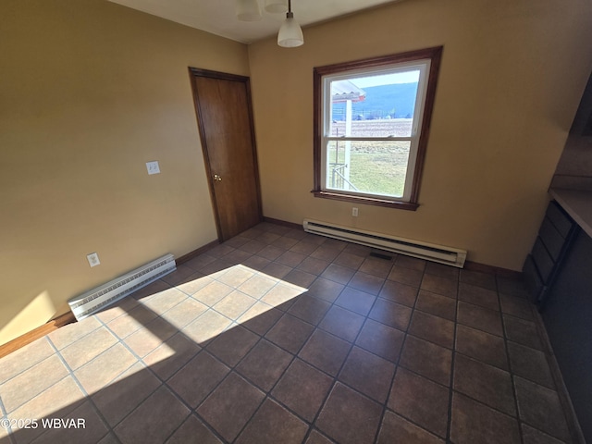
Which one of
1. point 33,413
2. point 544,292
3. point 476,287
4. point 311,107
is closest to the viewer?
point 33,413

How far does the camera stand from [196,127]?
272cm

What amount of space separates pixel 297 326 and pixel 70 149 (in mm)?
2201

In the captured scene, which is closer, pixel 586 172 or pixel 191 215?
pixel 586 172

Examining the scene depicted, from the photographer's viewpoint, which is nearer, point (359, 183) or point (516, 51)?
point (516, 51)

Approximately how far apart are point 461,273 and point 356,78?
225 centimetres

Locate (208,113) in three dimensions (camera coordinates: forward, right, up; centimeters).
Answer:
(281, -100, 124)

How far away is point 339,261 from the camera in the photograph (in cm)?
274

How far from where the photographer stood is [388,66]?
2.33m

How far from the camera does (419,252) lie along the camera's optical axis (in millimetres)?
2646

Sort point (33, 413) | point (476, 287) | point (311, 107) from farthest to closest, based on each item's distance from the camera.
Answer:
point (311, 107), point (476, 287), point (33, 413)

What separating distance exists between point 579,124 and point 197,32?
3391 mm

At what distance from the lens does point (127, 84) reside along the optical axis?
212 cm

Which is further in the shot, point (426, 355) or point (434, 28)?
point (434, 28)

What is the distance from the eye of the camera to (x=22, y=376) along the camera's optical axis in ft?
5.29

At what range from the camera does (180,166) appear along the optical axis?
8.71 feet

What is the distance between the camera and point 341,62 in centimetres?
252

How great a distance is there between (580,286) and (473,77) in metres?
1.68

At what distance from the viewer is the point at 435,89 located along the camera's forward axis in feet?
7.13

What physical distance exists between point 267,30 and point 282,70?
0.40m

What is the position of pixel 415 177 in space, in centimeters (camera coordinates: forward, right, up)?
(250, 122, 46)

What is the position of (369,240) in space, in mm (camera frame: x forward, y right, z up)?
(2928, 875, -215)

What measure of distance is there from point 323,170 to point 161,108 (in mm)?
1846
